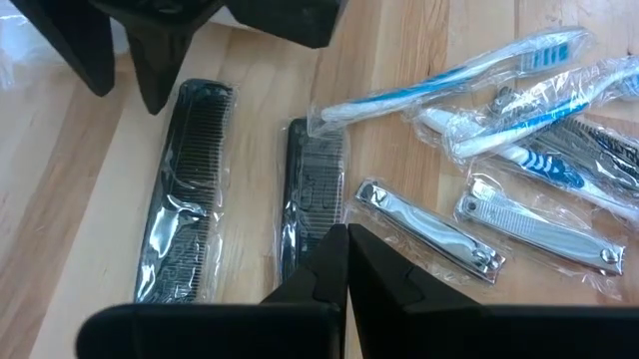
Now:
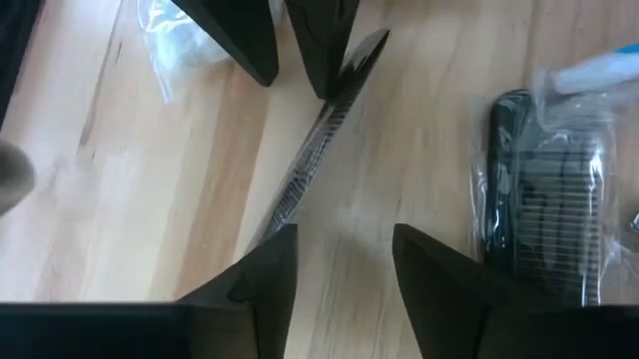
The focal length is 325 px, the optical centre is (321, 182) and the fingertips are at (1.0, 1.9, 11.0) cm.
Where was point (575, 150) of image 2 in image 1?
[333, 153]
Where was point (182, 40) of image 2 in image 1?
[35, 36]
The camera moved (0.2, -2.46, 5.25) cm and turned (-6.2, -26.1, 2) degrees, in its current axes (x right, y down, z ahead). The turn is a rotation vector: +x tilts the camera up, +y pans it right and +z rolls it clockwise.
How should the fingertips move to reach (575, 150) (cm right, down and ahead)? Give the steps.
Same point in image 1: (333, 153)
Lens distortion: small
With the camera's turn undone = (333, 153) rotated by (6.2, 26.1, -2) degrees = (495, 107)
Shift in x = 495 − 575 = -80 px
Pixels from centre = 495 − 321 = 174 px
Depth = (focal length × move right − pixels from centre × move ahead) ÷ shift = (325 × 0.2 − 174 × 5.25) ÷ (-80) = (65 − 913.5) ÷ (-80) = -848.5 ÷ (-80) = 10.6 cm
Right of the camera = (x − centre x) × depth ÷ focal length = (575 − 321) × 10.6 ÷ 325 = 8.3 cm
Down from the camera = (y − centre y) × depth ÷ focal length = (150 − 182) × 10.6 ÷ 325 = -1.0 cm
From the fingertips = (right, down, depth) − fingertips = (8.3, -1.0, 10.6) − (1.0, 1.9, 11.0) = (7.3, -2.9, -0.4) cm
If I closed now, would that point be between the fingertips? no
